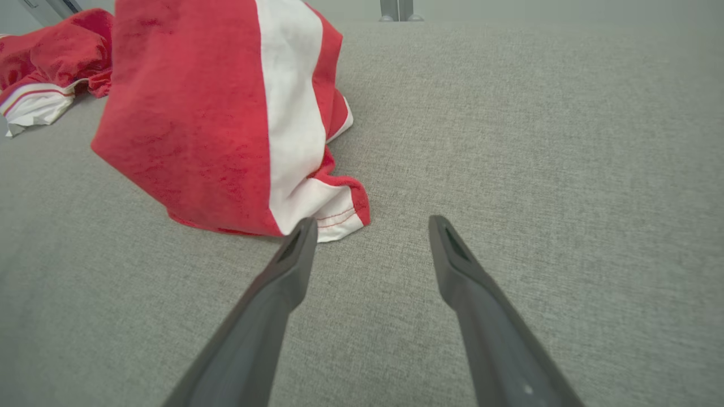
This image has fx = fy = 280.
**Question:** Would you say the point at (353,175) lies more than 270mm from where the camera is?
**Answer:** No.

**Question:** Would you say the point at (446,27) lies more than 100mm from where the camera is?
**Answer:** Yes.

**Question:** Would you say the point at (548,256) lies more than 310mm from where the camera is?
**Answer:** No.

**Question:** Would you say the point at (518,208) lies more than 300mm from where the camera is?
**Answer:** No.

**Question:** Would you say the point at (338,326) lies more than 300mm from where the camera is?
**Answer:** No.

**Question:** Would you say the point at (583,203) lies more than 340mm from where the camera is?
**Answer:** No.

